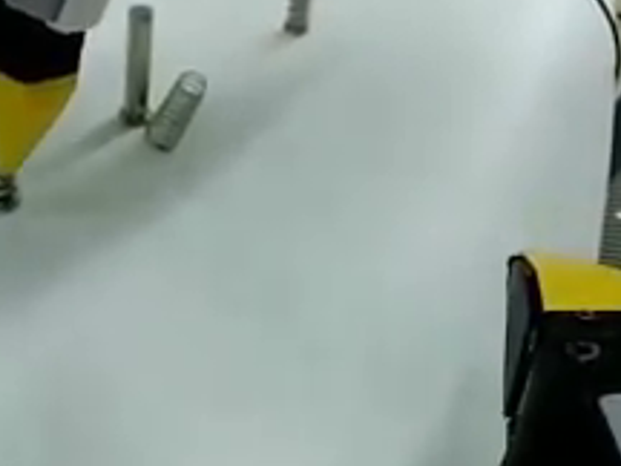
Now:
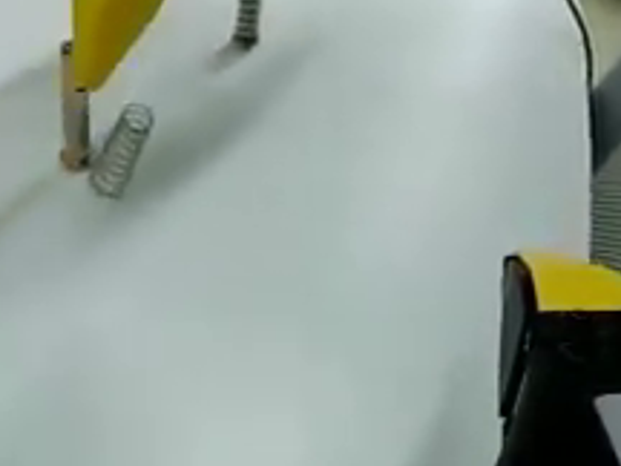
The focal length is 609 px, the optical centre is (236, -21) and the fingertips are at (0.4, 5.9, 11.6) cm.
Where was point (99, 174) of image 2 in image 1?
[154, 129]
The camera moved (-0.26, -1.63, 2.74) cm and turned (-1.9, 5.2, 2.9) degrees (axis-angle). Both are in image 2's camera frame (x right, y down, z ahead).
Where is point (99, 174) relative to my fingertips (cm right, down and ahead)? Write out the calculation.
Match in image 1: (154, 129)
Lens distortion: too large to triangulate
Depth by eye ≈ 24.4 cm
Right of the camera ≈ -5.8 cm
Down from the camera ≈ 8.2 cm
From the fingertips = (right, down, depth) − fingertips = (-5.8, 8.2, 24.4) − (0.4, 5.9, 11.6) = (-6.2, 2.3, 12.8) cm
Between the fingers? no
